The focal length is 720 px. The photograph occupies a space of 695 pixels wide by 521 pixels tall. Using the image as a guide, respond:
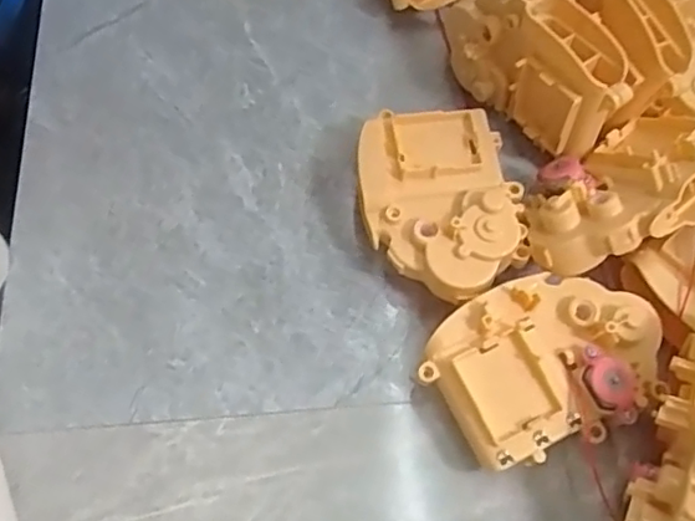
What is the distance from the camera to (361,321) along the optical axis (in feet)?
1.123

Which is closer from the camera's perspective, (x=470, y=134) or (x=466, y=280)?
(x=466, y=280)

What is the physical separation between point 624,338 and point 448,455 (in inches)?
3.60

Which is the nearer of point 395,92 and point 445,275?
point 445,275

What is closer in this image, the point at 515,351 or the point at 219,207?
the point at 515,351

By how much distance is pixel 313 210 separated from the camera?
1.203 feet

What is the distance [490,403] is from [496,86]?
0.168 meters

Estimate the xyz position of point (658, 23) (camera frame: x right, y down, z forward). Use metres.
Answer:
(0.147, -0.112, 0.336)

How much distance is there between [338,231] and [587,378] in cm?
13.8

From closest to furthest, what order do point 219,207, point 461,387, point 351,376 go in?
point 461,387 < point 351,376 < point 219,207

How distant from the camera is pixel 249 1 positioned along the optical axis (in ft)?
1.391

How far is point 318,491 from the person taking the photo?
1.019 feet

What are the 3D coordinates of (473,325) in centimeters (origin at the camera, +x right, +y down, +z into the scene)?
(5.3, 2.8, 30.4)

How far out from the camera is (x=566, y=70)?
12.63 inches

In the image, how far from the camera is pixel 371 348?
337 mm

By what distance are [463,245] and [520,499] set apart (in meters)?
0.113

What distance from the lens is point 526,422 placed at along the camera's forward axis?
0.294 metres

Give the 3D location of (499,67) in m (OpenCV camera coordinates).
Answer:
(0.077, -0.098, 0.362)

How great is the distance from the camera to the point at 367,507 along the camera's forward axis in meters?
0.308

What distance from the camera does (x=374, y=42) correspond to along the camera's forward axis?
414 mm

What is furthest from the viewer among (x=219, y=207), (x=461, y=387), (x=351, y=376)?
(x=219, y=207)

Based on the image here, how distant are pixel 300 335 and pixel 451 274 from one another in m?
0.077
